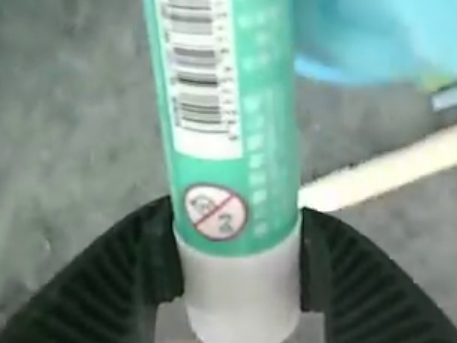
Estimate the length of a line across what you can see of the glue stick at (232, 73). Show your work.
Real size ≈ 2.1 cm
Edges: (156, 84), (291, 65)
Size in the image = √((291 - 156)² + (84 - 65)²) = 136 px
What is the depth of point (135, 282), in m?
0.103
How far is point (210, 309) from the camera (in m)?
0.121
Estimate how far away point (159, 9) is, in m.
0.096
